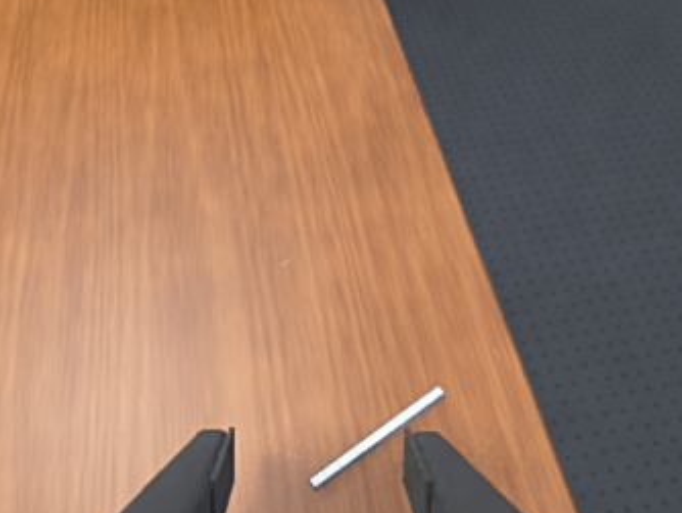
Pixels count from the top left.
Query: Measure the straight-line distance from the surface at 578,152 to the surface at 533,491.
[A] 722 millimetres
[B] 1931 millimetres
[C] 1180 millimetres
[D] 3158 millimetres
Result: C
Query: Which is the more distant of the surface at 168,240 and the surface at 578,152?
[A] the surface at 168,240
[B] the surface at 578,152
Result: B
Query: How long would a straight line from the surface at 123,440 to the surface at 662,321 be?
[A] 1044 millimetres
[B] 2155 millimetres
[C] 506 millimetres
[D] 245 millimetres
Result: A
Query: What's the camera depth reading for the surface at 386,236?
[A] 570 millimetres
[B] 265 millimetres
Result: B
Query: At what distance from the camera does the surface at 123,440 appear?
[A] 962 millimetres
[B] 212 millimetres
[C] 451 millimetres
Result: B
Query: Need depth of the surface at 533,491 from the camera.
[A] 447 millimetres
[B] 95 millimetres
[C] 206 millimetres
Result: C
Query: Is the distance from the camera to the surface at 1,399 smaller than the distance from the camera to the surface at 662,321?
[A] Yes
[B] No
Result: A
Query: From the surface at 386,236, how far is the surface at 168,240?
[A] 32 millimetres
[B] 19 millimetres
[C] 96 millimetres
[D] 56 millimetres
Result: C
